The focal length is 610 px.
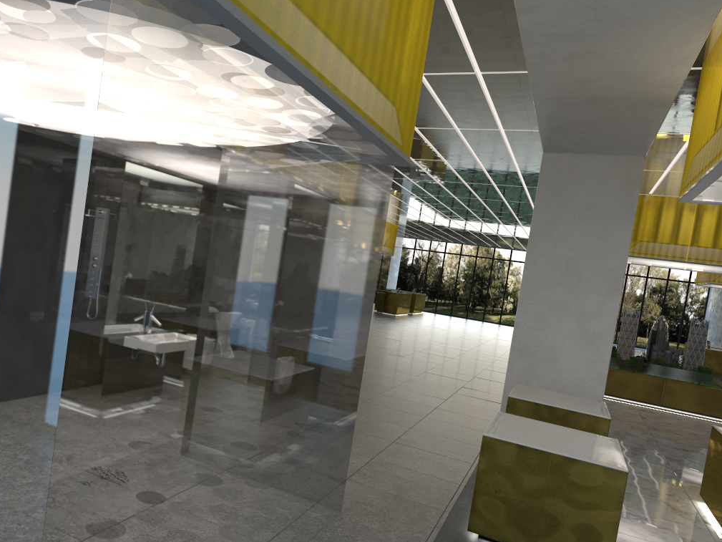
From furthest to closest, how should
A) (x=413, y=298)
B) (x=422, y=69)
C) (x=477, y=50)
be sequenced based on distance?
(x=413, y=298) → (x=477, y=50) → (x=422, y=69)

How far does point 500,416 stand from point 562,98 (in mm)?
4391

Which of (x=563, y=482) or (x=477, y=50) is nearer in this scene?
(x=563, y=482)

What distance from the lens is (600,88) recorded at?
866cm

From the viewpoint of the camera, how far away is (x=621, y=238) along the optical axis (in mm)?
12335

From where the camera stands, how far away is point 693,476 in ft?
39.3

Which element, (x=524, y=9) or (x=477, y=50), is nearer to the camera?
(x=524, y=9)

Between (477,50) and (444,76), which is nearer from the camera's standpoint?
(477,50)

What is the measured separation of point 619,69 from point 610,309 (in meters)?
5.54

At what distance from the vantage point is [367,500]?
736 cm

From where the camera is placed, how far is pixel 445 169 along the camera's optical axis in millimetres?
18818

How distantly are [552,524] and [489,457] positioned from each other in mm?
814

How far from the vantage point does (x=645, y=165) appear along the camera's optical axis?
1560cm

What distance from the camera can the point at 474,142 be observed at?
1495 cm

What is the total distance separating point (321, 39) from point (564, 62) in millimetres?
4457

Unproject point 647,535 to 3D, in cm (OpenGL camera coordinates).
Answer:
(333, -319, -832)

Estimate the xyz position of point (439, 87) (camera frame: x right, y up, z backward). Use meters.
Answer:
(1.27, 3.08, -10.95)

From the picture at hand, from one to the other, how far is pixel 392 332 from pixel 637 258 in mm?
11838

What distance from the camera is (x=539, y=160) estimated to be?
1627 cm

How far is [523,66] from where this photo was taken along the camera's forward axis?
9.63 meters

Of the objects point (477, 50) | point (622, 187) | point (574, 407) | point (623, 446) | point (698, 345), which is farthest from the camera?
point (698, 345)

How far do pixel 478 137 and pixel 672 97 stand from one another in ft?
18.9

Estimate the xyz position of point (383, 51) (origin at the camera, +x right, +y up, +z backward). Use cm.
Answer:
(18, 191, -554)
